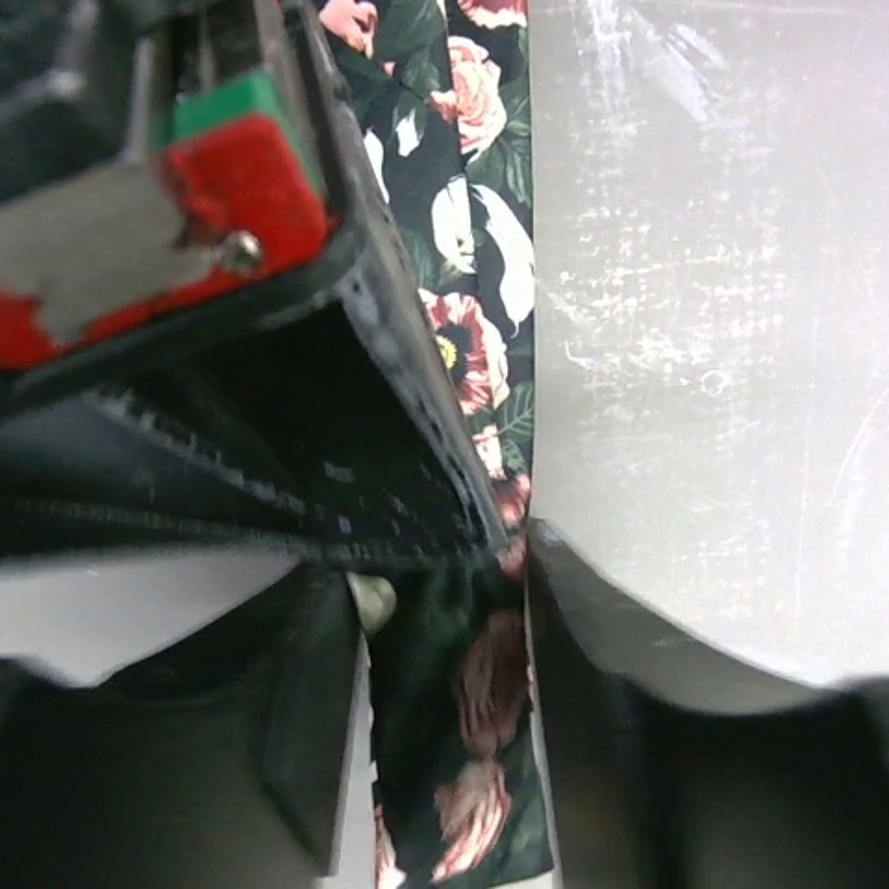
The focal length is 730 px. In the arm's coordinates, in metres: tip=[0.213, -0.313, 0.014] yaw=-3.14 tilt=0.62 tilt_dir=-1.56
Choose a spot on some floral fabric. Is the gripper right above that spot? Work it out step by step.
Floral fabric: at (434, 69)
Spot straight below the gripper: (441, 538)
Error right in the image ~ 0.000 m
Error up in the image ~ 0.086 m
Image right, in the arm's axes = (cos(yaw), sin(yaw)) = (cos(-3.14), sin(-3.14)) = (-1.000, -0.002)
Image up, in the arm's axes = (-sin(yaw), cos(yaw)) = (0.002, -1.000)
Move = error right * image right + error up * image up = 0.000 * (-1.000, -0.002) + 0.086 * (0.002, -1.000) = (0.000, -0.086) m
Target = tip + move = (0.213, -0.313) + (0.000, -0.086) = (0.213, -0.399) m
Length of the move = sqrt(0.000**2 + (-0.086)**2) = 0.086 m
Lined up (within 0.02 m)? 0.086 >= 0.02, so no
